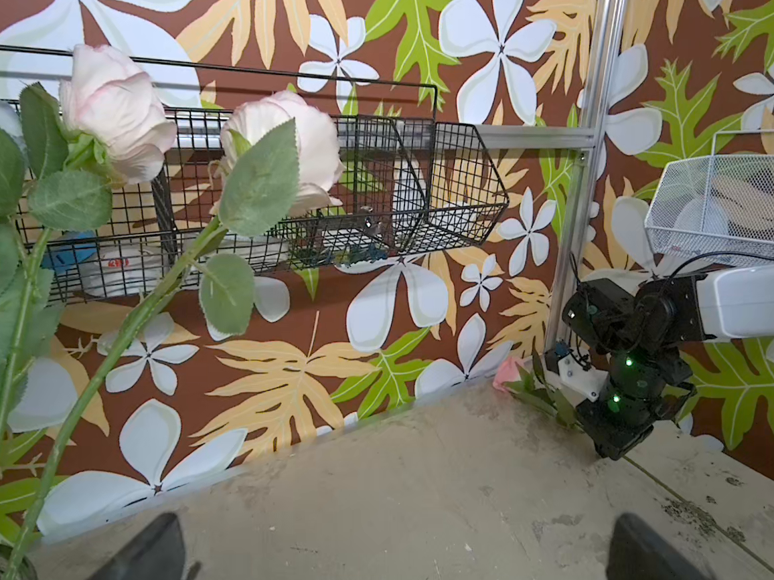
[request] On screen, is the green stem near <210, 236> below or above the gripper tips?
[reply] In the photo, the green stem near <210, 236> is above the gripper tips.
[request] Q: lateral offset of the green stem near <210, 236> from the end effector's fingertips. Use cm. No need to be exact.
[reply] Roughly 10 centimeters to the left for the green stem near <210, 236>.
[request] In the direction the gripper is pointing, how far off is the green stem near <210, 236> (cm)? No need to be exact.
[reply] 15 centimeters.
